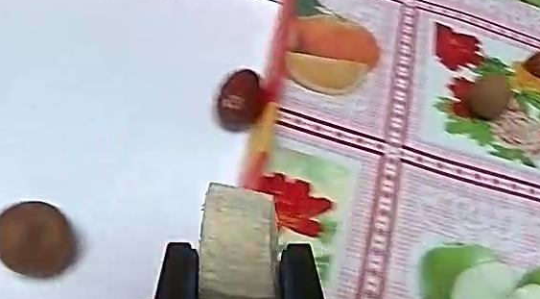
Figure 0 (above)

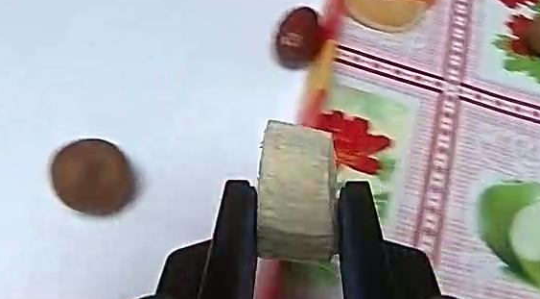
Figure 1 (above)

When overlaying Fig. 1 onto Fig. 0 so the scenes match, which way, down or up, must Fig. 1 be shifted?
Down.

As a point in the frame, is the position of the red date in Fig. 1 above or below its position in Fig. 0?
Above.

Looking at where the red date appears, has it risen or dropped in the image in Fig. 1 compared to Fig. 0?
Risen.

